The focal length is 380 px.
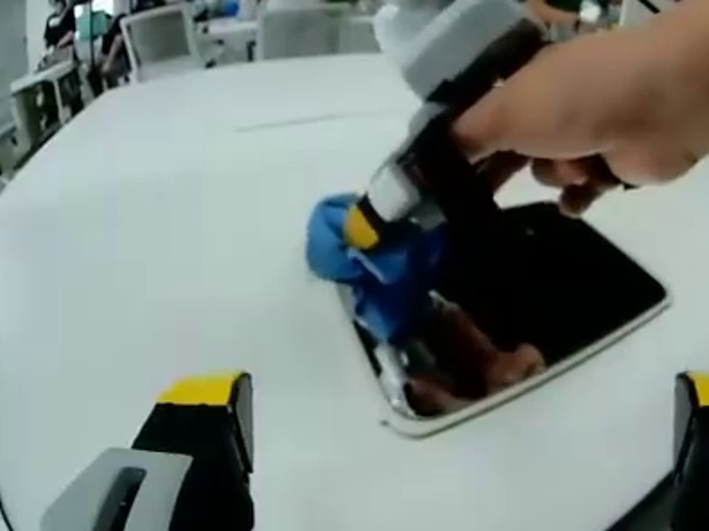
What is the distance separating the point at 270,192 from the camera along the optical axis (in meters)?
0.374

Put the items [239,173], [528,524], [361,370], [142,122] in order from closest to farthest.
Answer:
[528,524], [361,370], [239,173], [142,122]

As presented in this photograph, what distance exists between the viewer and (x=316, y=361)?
0.219 m

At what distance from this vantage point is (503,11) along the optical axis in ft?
0.399

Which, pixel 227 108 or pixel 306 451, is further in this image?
pixel 227 108

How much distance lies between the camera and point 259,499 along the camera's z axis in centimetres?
15.4

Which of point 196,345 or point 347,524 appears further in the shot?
point 196,345

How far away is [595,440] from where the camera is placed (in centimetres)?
15.8

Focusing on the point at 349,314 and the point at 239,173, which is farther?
the point at 239,173

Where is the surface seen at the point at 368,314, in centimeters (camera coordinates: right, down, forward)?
(0.8, 3.0, 23.4)

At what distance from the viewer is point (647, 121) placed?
3.67 inches

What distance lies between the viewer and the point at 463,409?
18.2 cm

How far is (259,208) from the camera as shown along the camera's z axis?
1.149ft

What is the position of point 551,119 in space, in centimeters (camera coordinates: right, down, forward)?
(7.0, -5.2, 11.7)

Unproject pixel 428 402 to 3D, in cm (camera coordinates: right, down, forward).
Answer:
(3.5, 7.2, 18.7)

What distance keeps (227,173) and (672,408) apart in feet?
1.510

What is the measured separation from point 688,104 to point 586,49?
4.3 cm

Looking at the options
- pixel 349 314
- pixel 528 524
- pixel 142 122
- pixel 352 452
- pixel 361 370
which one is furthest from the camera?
pixel 142 122

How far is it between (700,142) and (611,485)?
0.540ft

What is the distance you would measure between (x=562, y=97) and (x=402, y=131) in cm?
41.1

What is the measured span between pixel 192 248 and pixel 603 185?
0.302 metres

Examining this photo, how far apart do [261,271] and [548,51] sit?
0.236 meters

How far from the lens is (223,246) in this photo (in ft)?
1.010
